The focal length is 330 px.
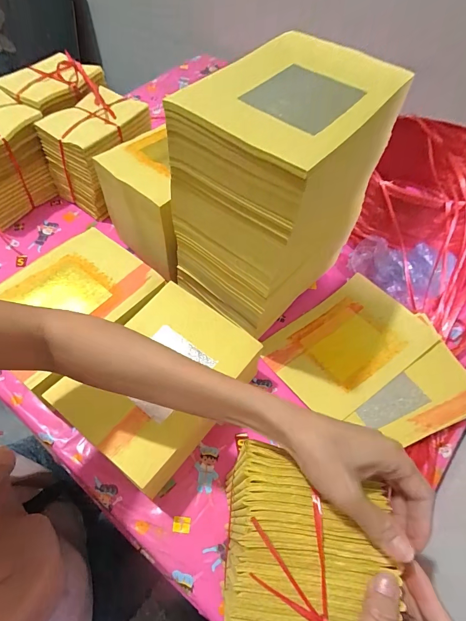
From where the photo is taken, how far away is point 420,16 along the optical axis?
0.594m

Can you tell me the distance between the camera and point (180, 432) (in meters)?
0.382

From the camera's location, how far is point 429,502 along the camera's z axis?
0.250 m

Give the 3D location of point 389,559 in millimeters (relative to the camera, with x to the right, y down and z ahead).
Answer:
(117, 190, 240)

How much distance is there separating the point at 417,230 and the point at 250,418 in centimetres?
48.7

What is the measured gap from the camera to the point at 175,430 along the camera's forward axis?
0.379m

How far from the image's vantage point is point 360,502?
0.756 feet

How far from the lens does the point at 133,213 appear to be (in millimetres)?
527

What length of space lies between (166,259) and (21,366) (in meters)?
0.311

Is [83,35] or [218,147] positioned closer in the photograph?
[218,147]

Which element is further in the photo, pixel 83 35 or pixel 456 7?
pixel 83 35

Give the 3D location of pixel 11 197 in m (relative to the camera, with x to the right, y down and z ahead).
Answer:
(-0.403, -0.197, 0.596)

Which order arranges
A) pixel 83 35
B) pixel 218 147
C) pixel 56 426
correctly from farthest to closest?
pixel 83 35
pixel 56 426
pixel 218 147

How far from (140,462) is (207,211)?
291 millimetres

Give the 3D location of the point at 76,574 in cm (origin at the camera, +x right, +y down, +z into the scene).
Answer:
(-20.9, 35.3, 37.7)

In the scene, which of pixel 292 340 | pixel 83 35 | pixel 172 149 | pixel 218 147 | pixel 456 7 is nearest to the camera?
pixel 218 147

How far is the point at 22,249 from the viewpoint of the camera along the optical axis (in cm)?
59.6

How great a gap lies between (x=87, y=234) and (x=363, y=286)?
1.494 feet

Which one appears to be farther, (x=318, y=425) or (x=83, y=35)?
(x=83, y=35)

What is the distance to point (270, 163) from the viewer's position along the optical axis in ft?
1.041

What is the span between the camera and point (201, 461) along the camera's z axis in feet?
1.355

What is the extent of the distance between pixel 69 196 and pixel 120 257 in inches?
10.39

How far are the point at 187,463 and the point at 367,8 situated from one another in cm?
65.7
